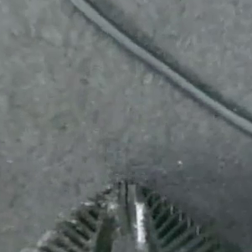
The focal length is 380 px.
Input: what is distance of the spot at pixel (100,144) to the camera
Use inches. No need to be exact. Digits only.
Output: 5
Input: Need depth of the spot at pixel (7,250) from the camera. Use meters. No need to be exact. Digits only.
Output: 0.13
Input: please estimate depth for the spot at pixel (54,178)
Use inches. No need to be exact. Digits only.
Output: 5
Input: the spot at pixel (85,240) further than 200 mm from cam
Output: No.
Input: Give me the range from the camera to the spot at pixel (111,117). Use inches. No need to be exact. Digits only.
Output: 4
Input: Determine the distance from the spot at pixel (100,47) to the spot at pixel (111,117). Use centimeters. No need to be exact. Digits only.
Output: 2
